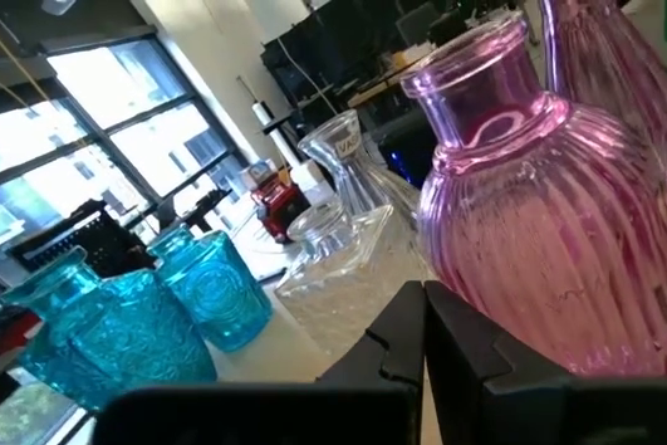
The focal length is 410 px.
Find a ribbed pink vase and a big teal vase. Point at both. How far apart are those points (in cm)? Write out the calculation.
Ribbed pink vase: at (549, 238), depth: about 9.1 cm
Big teal vase: at (204, 270), depth: about 29.0 cm
Offset in the image plane: about 16.9 cm
Depth offset = 29.0 - 9.1 = 19.9 cm
Distance = sqrt(offset in the image plane^2 + depth offset^2) = sqrt(16.9^2 + 19.9^2) = 26.1 cm
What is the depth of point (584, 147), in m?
0.09
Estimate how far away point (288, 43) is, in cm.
340.7
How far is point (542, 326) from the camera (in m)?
0.10
